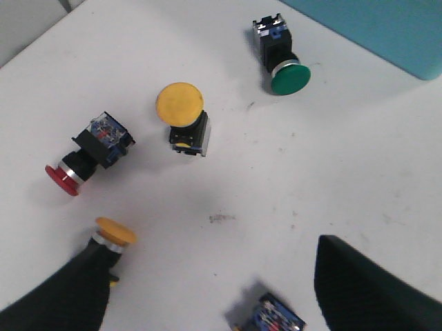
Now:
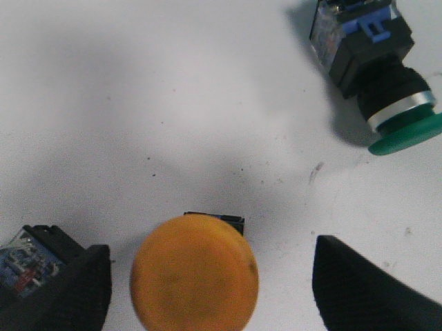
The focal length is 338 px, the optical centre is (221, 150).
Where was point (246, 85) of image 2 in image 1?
[220, 65]
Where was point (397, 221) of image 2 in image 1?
[288, 129]
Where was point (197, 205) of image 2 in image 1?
hidden
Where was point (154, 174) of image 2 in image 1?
hidden
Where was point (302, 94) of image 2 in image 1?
[247, 70]
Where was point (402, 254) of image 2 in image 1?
[289, 145]
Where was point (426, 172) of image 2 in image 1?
[305, 107]
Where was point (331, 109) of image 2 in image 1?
[261, 77]
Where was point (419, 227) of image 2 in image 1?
[299, 133]
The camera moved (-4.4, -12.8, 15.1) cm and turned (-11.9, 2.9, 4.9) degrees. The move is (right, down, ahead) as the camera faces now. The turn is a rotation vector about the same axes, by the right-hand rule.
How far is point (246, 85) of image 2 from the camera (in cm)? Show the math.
Match in image 1: (220, 65)
Lens distortion: small
Without the rotation = (220, 65) rotated by (11.9, -2.9, -4.9) degrees = (191, -14)
Shift in y = -14 - 85 = -99 px
Pixels from centre = -14 - 150 = -164 px
Depth = (focal length × move down - pixels from centre × move ahead) / shift = (338 × (-12.8) - (-164) × 15.1) / (-99) = (-4326.4 - (-2476.4)) / (-99) = -1850 / (-99) = 18.7 cm
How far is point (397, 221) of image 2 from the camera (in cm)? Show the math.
Match in image 1: (288, 129)
Lens distortion: small
Without the rotation = (288, 129) rotated by (11.9, -2.9, -4.9) degrees = (267, 52)
Shift in y = 52 - 221 = -169 px
Pixels from centre = 52 - 150 = -98 px
Depth = (focal length × move down - pixels from centre × move ahead) / shift = (338 × (-12.8) - (-98) × 15.1) / (-169) = (-4326.4 - (-1479.8)) / (-169) = -2846.6 / (-169) = 16.8 cm
